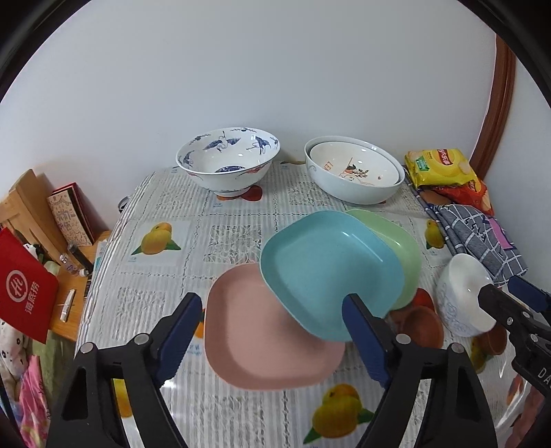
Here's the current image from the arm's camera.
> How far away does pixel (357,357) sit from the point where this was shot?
Its depth is about 0.198 m.
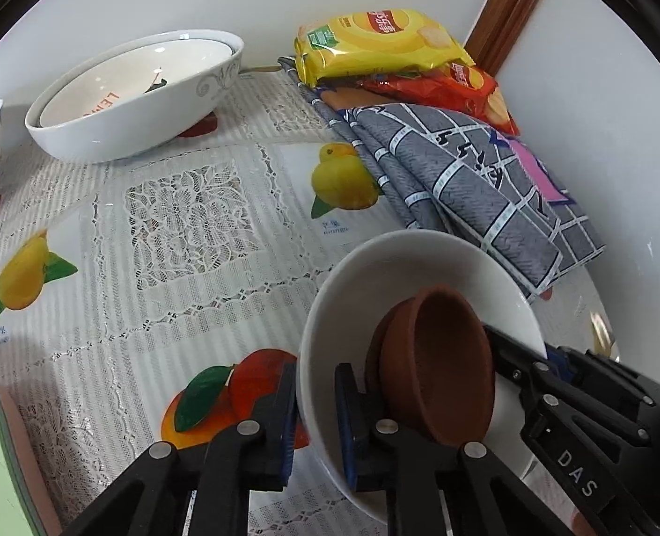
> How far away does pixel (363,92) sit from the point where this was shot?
Its depth is about 0.277 m.
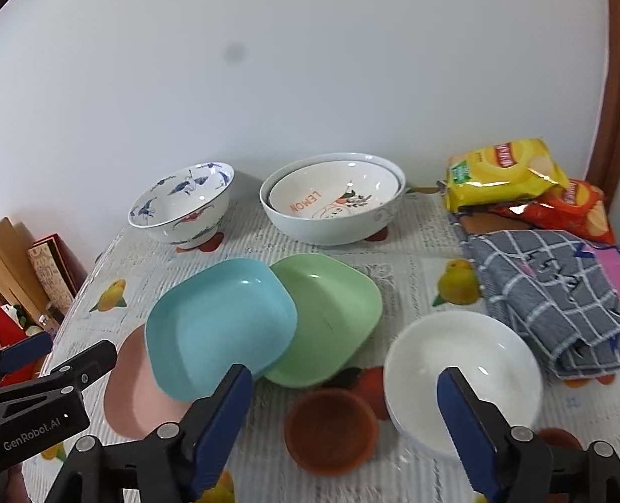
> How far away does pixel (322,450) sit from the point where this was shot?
Its depth is about 0.201 m.
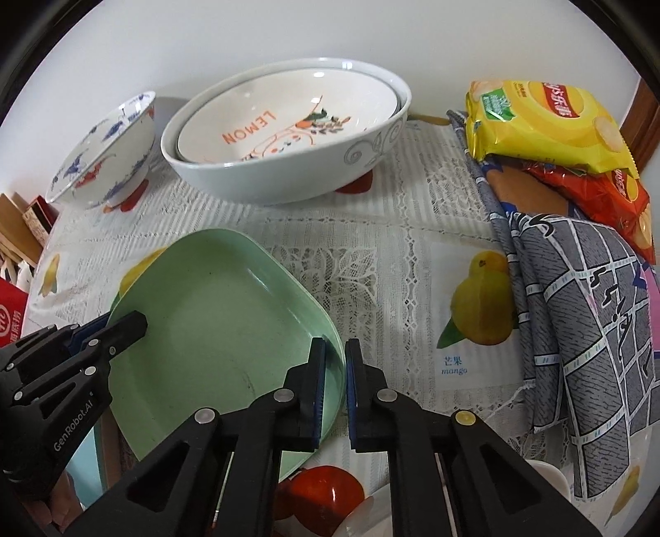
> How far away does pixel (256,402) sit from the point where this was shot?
Its depth is about 0.071 m.
